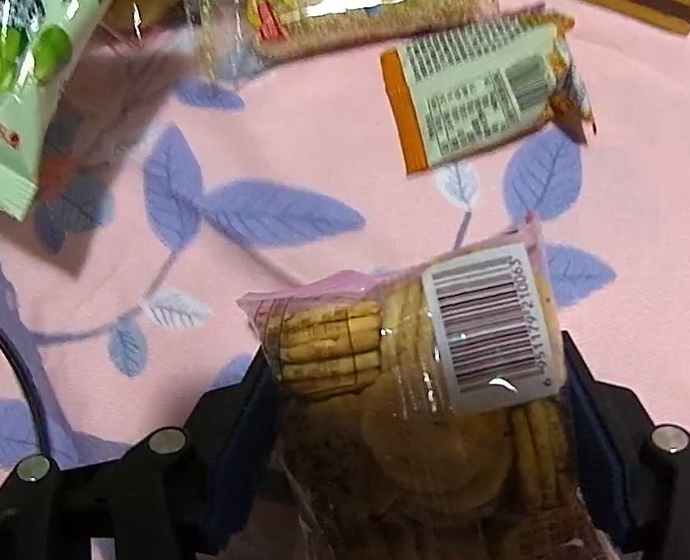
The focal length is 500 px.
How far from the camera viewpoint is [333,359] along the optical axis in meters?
0.102

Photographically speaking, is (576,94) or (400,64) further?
(400,64)

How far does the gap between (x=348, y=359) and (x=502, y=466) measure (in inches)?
1.47

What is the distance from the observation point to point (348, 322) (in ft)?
0.341

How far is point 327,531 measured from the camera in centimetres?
9.6

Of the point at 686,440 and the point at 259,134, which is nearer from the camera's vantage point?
the point at 686,440

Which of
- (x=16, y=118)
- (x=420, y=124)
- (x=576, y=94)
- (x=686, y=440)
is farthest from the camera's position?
(x=420, y=124)

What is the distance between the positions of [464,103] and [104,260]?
13.9 cm

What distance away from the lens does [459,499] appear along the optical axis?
0.090 metres

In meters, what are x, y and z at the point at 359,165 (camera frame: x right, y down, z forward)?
(0.005, -0.039, 0.167)

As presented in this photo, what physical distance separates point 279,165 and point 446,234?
64mm

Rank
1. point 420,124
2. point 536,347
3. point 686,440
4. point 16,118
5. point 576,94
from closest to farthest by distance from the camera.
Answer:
point 686,440 < point 536,347 < point 16,118 < point 576,94 < point 420,124

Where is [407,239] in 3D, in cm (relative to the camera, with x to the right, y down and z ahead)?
(1.9, -1.3, 15.3)

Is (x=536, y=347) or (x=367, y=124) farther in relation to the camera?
(x=367, y=124)

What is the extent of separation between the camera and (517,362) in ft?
0.298

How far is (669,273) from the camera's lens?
13.3 cm

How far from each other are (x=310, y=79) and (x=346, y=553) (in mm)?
165

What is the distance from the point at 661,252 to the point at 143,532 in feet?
0.513

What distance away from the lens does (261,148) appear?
6.93 inches

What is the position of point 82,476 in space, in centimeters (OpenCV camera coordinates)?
(-4.9, 3.7, 7.8)

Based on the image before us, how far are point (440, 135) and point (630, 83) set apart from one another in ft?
0.282

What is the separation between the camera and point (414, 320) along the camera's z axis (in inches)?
3.88

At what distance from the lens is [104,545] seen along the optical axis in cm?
12.9
